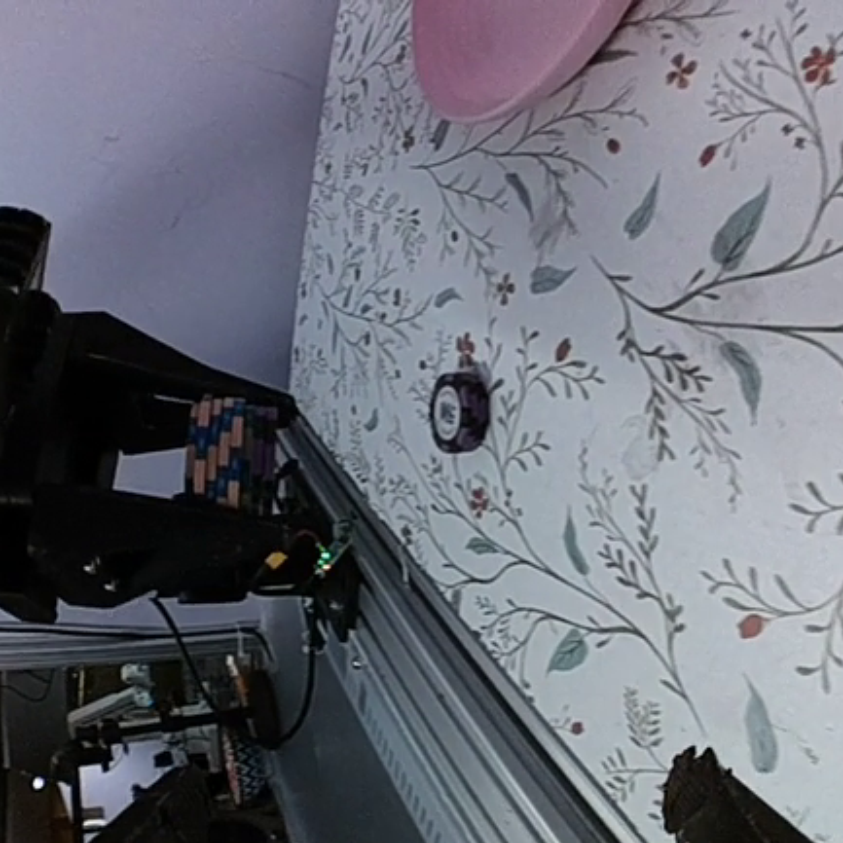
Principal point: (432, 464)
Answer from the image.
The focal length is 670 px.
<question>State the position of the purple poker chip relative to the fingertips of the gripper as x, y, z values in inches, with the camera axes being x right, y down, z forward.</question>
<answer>0.5, -3.4, 8.7</answer>
